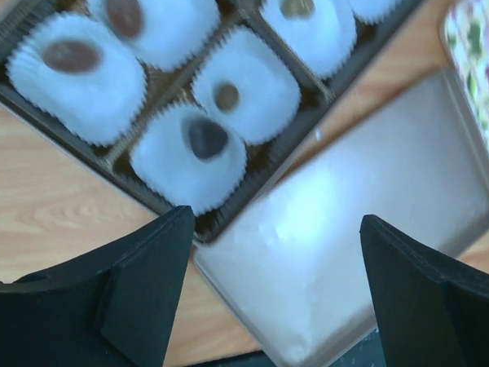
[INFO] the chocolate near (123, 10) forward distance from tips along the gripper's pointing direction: 0.174 meters
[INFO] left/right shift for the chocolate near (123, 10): Left 0.116 meters
